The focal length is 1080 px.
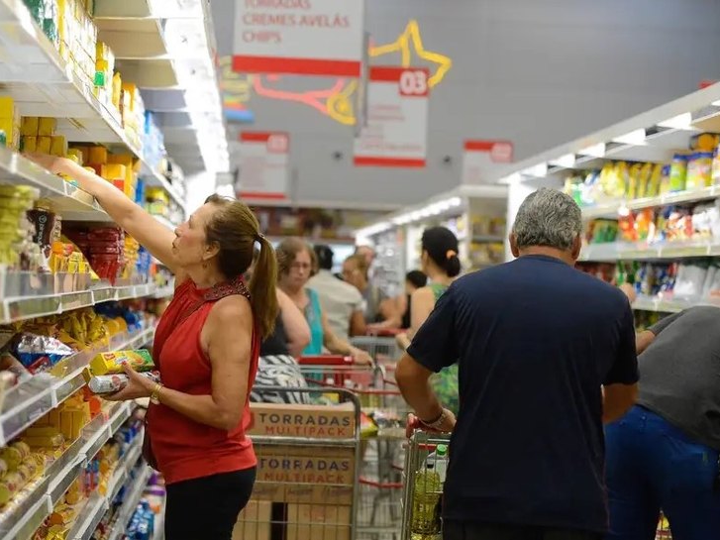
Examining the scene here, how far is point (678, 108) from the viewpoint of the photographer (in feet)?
17.3

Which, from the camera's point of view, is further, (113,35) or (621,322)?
(113,35)

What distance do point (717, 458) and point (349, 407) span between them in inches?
60.6

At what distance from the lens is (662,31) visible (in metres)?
18.0

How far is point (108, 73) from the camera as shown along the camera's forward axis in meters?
3.85

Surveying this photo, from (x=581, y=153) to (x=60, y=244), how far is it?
463 centimetres

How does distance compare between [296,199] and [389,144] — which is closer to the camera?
[389,144]

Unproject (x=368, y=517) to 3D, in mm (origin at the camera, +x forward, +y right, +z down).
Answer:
(6793, 56, 1558)

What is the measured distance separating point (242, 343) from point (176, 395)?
0.23 meters

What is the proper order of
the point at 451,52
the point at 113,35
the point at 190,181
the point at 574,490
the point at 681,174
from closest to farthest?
the point at 574,490 < the point at 113,35 < the point at 681,174 < the point at 190,181 < the point at 451,52

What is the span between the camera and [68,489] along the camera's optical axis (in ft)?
11.9

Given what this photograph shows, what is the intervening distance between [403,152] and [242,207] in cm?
1026

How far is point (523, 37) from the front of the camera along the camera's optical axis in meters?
18.2

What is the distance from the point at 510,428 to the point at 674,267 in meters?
3.80

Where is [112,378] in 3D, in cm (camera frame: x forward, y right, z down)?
(297, -68, 30)

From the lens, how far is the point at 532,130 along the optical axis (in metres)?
18.3

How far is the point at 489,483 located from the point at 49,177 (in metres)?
1.30

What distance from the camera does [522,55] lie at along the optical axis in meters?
18.2

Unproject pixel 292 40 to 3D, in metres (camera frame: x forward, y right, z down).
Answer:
(8.85, -0.55, -1.88)

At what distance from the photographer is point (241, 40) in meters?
8.84

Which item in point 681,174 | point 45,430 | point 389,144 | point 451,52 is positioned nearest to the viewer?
point 45,430

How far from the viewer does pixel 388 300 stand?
1191cm
